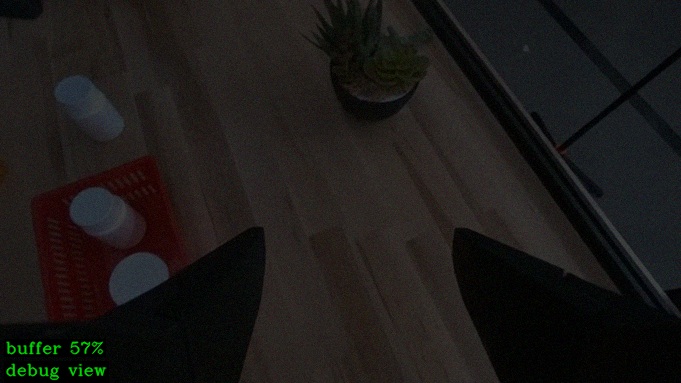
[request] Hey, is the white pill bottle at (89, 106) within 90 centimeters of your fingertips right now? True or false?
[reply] True
